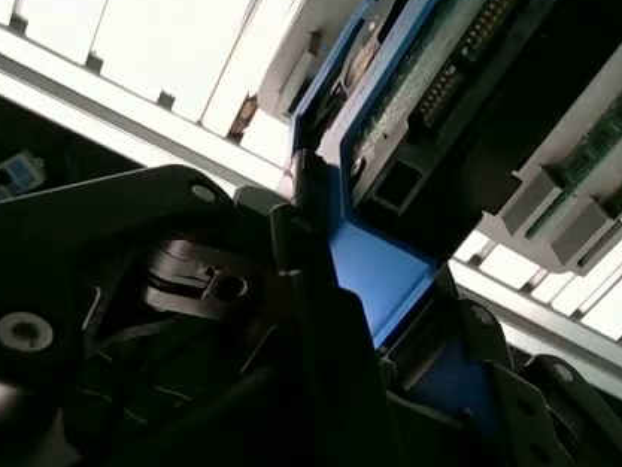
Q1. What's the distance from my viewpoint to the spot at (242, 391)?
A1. 8.0 cm

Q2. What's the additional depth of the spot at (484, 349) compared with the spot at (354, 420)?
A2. 4.0 cm

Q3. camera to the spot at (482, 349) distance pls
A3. 11.3 cm

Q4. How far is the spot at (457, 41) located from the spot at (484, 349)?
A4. 6.0 cm

